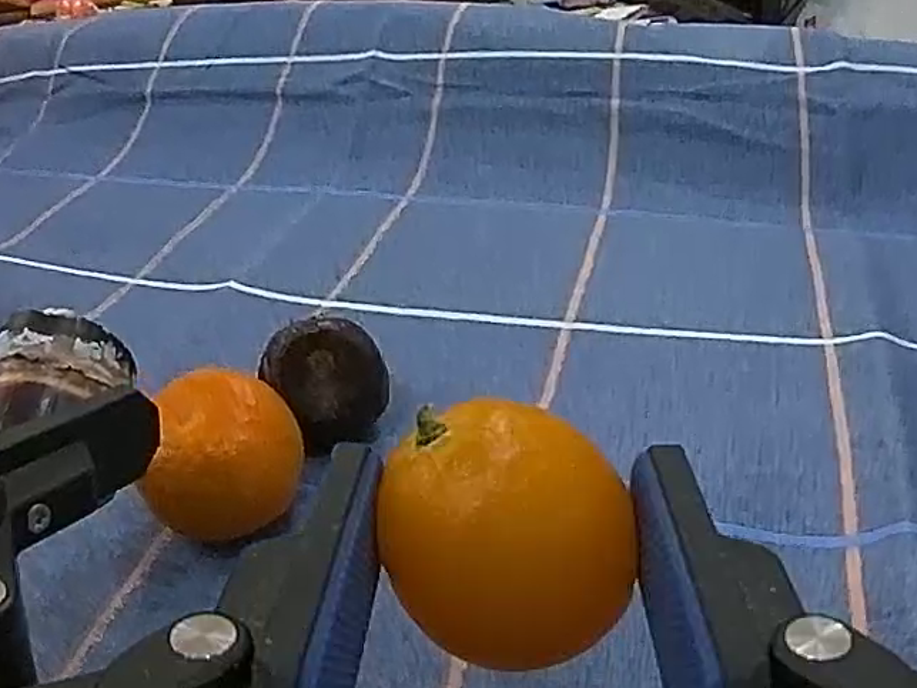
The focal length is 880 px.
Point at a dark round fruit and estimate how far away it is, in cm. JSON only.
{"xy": [324, 381], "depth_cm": 23.6}
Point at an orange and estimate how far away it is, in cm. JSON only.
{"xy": [506, 531], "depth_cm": 10.4}
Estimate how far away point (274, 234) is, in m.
0.373
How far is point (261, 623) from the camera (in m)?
0.080
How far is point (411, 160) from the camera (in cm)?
42.2
